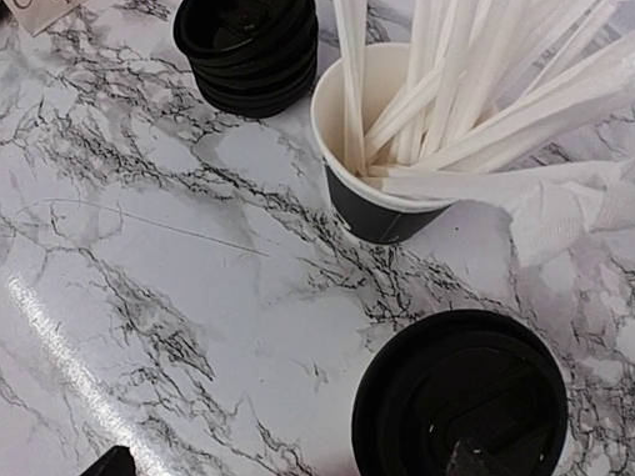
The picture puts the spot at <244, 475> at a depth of 238 mm.
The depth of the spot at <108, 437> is 242 mm.
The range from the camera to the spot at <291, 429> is 248 mm.
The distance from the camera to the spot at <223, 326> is 265 mm.
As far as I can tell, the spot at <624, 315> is 267 mm from the camera.
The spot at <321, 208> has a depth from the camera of 288 mm.
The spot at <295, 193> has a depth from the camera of 291 mm.
